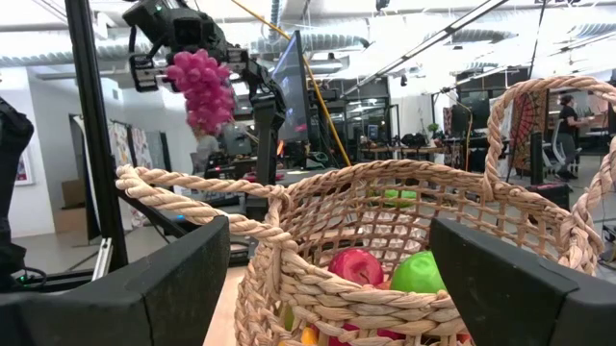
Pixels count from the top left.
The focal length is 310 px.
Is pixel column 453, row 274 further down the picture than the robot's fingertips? yes
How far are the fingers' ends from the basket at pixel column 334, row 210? roughly 32.3 centimeters
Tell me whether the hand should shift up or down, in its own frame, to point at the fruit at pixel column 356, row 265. down
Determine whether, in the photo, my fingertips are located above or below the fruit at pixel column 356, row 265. above
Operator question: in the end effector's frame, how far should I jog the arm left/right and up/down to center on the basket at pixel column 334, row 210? 2.8 centimeters to the right and 14.1 centimeters down
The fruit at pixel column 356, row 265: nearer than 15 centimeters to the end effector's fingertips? no
